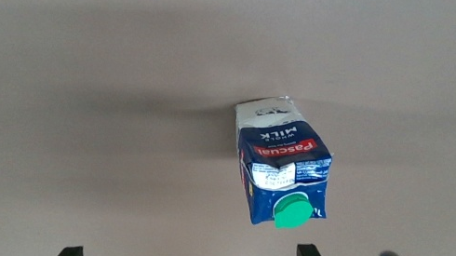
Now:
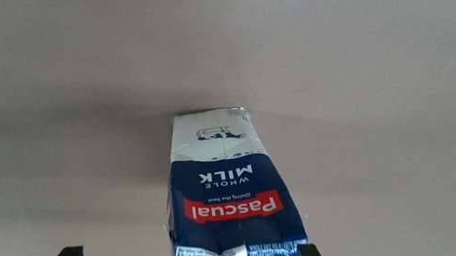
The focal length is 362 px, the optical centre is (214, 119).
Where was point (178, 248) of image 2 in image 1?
[253, 164]
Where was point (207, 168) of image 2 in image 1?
[265, 131]
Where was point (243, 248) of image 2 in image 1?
[292, 164]
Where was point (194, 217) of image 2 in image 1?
[260, 153]
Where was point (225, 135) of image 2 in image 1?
[276, 112]
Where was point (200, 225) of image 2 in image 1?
[265, 157]
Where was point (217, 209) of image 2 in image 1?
[274, 151]
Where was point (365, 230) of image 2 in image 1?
[392, 196]
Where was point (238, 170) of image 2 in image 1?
[287, 130]
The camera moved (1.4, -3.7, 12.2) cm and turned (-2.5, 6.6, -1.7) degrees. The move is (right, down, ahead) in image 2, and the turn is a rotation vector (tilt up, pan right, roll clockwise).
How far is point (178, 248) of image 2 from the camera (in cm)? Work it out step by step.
Same point in image 1: (253, 164)
Lens distortion: small
With the camera's turn undone = (253, 164) rotated by (2.5, -6.6, 1.7) degrees = (210, 148)
Disparity in y = 148 - 248 = -100 px
Pixels from centre = 148 - 119 = 29 px
Depth = (focal length × move down - pixels from centre × move ahead) / disparity = (362 × (-3.7) - 29 × 12.2) / (-100) = (-1339.4 - 353.8) / (-100) = -1693.2 / (-100) = 16.9 cm
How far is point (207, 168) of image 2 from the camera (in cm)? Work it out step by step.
Same point in image 1: (265, 131)
Lens distortion: small
With the camera's turn undone = (265, 131) rotated by (2.5, -6.6, 1.7) degrees = (223, 116)
Disparity in y = 116 - 168 = -52 px
Pixels from centre = 116 - 119 = -3 px
Depth = (focal length × move down - pixels from centre × move ahead) / disparity = (362 × (-3.7) - (-3) × 12.2) / (-52) = (-1339.4 - (-36.6)) / (-52) = -1302.8 / (-52) = 25.1 cm
